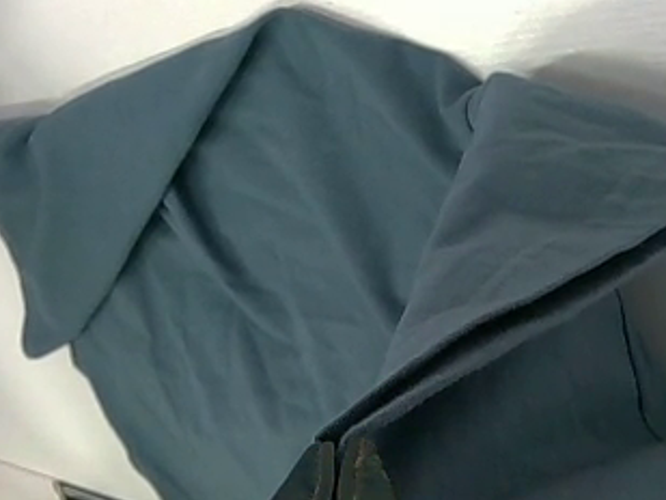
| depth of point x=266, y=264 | 43.7cm |
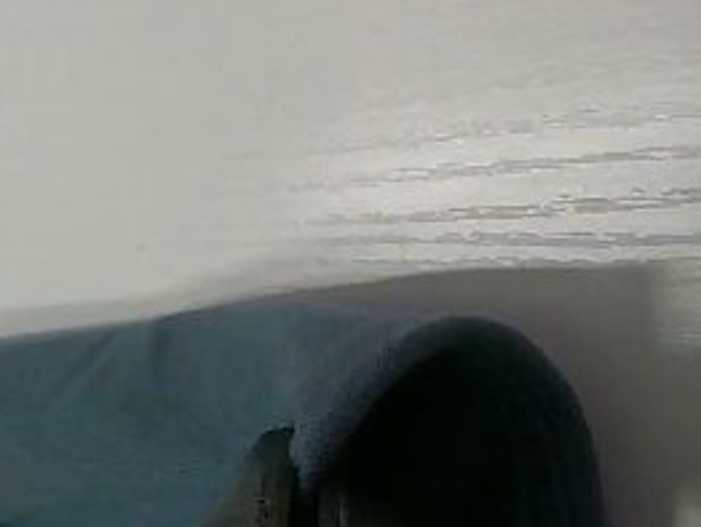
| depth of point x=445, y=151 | 16.3cm |
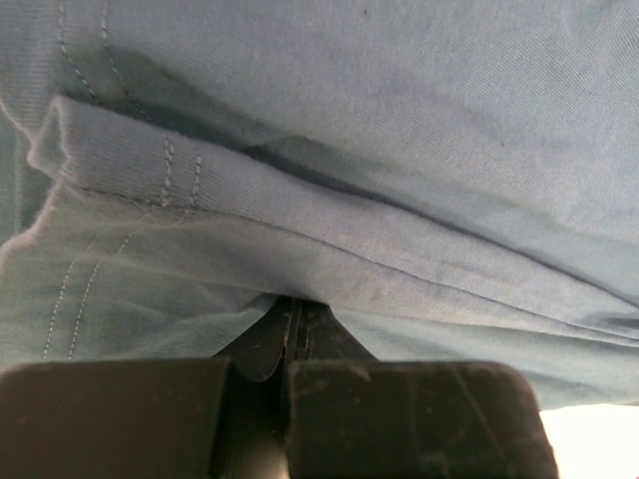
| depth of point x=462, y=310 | 15.6cm |
